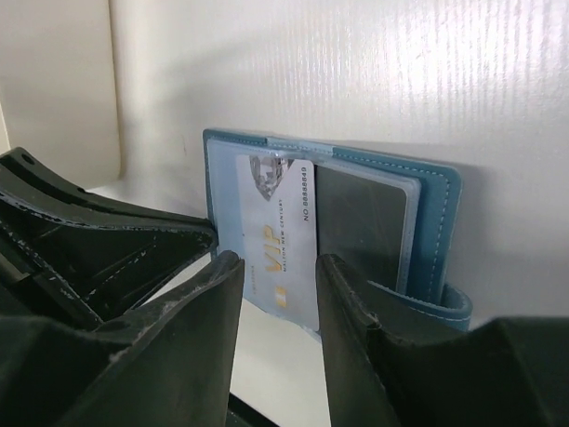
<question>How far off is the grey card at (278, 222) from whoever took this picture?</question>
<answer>18 cm.</answer>
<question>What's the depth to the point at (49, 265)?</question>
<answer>18 cm.</answer>
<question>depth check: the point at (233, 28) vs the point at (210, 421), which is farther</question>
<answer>The point at (233, 28).</answer>
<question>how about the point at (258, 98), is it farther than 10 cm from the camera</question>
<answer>Yep.</answer>
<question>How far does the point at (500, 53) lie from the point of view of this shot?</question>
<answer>11 cm.</answer>
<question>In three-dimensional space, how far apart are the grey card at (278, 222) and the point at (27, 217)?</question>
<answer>12 cm.</answer>
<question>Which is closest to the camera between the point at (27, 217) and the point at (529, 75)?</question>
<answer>The point at (529, 75).</answer>
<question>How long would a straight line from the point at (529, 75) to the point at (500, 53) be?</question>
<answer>1 cm.</answer>
